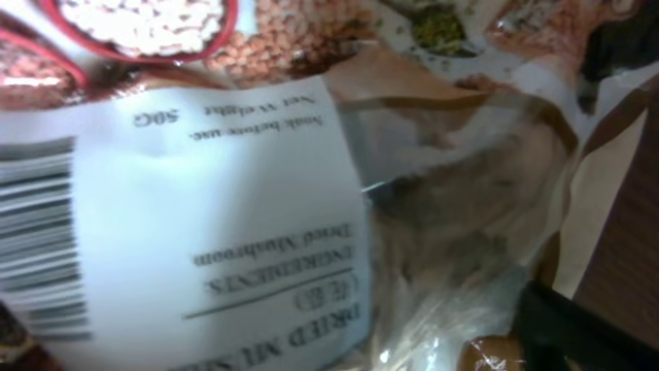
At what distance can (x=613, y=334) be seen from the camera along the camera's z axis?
0.196 ft

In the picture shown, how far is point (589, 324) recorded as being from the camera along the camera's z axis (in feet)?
0.208

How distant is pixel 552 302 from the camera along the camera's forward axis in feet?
0.239

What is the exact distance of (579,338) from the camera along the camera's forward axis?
0.208 feet

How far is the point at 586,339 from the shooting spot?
0.061 m

